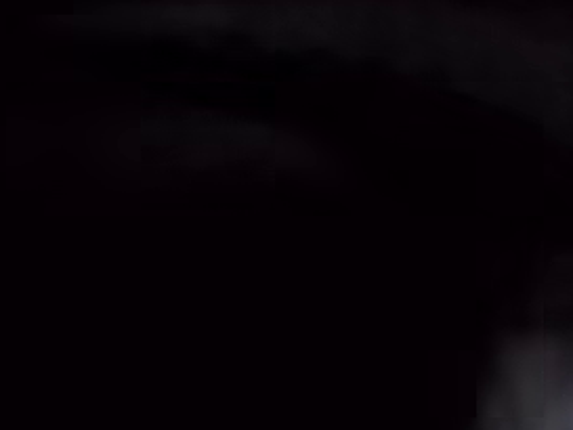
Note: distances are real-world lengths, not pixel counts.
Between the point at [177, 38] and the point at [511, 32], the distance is 3.6 cm.
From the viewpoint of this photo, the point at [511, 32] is 7.1 cm away.
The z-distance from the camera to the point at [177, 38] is 7.0 cm.
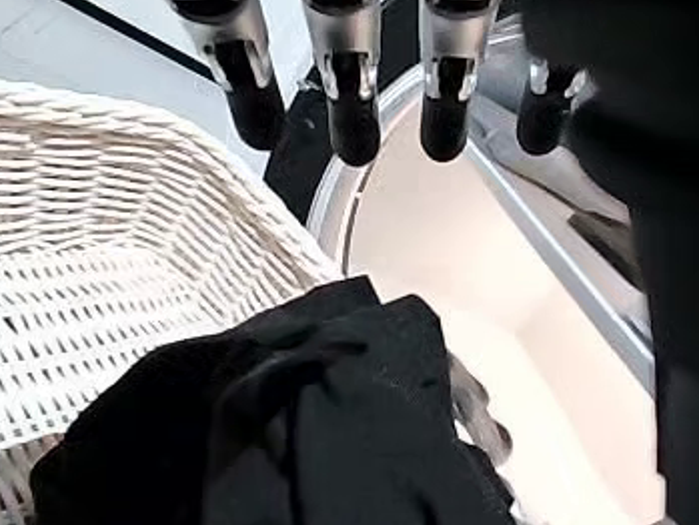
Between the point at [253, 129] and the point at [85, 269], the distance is 20.6 cm.
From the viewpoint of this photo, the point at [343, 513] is 14.8 cm away.
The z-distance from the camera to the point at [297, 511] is 14.9 cm.
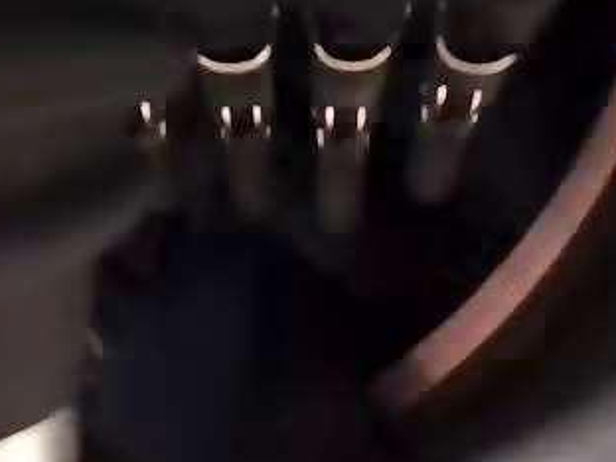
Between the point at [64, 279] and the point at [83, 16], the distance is 2.5 cm.
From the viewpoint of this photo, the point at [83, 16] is 5.4 cm away.
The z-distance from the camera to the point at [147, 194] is 6.8 cm.
